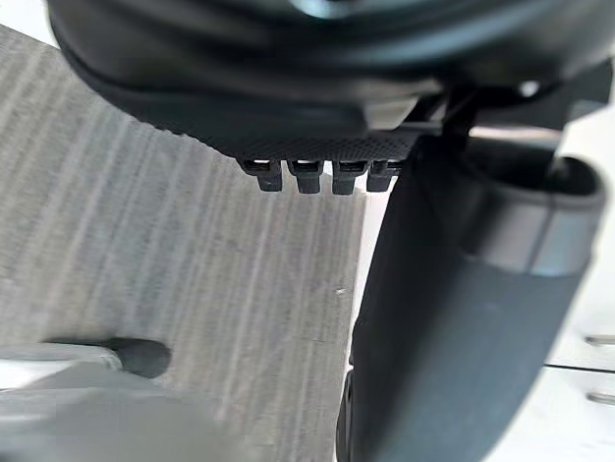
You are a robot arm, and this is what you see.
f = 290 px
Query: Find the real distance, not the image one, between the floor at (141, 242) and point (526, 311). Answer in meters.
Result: 0.604 m
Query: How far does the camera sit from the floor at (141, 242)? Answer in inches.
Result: 21.5 in
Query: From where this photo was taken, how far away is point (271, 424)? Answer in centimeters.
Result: 57.4 cm
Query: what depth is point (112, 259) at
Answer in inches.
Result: 20.5 in
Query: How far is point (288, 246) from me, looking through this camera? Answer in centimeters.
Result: 68.0 cm
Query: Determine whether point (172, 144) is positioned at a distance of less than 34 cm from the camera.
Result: nope
